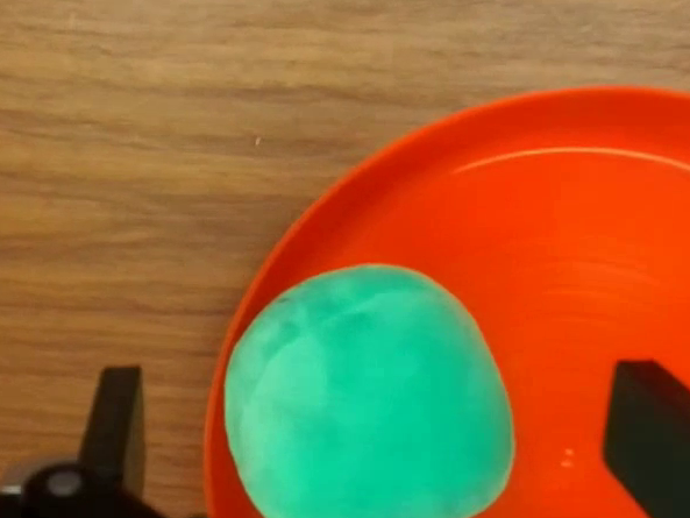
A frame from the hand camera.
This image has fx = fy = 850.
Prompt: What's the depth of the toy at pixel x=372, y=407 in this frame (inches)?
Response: 7.6 inches

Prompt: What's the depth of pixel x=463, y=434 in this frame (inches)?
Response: 7.8 inches

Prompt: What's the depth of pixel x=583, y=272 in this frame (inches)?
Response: 9.6 inches

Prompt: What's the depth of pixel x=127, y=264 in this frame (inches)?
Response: 9.5 inches

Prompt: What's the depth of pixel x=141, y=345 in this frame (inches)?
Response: 9.6 inches

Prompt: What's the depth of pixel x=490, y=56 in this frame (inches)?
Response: 9.6 inches

